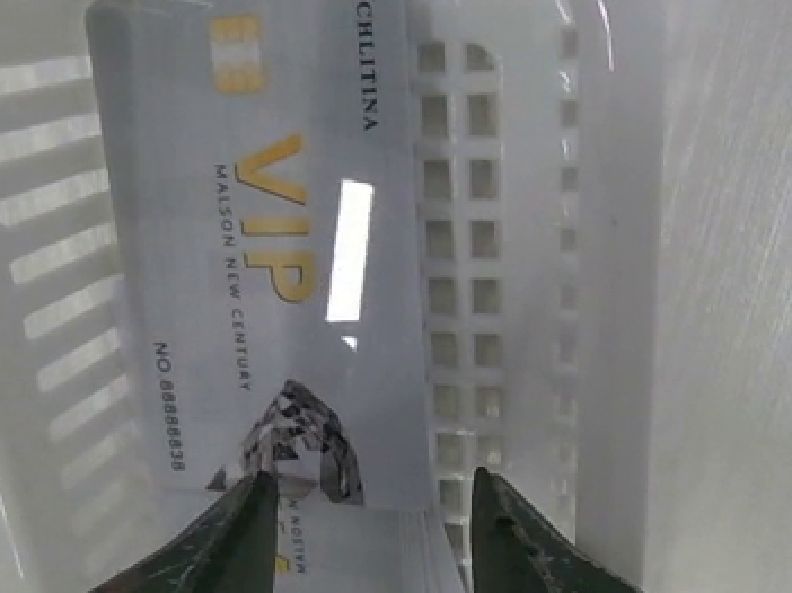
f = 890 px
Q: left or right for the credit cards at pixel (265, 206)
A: Left.
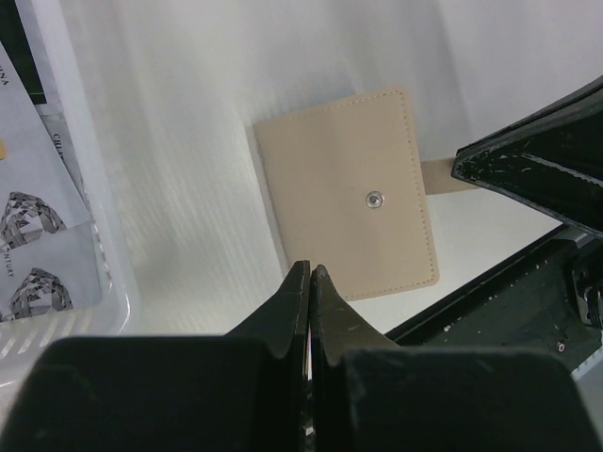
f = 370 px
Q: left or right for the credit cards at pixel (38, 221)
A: Left.
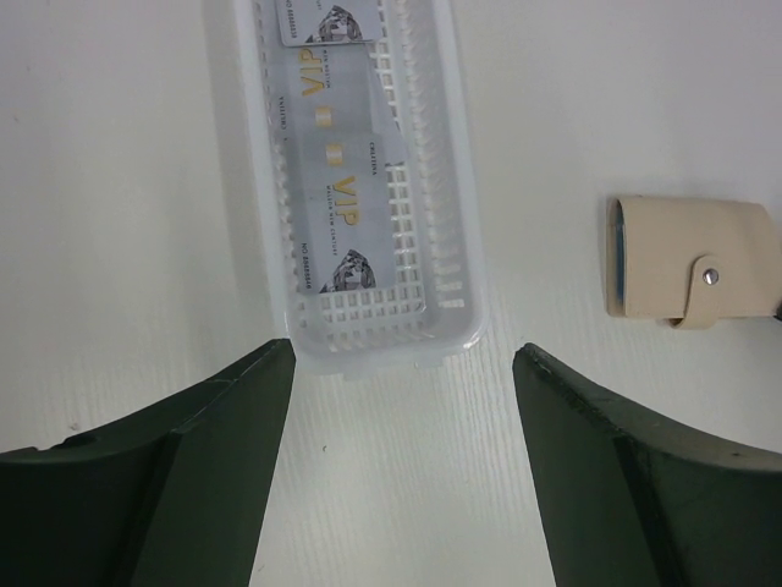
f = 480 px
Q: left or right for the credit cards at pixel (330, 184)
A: Left.
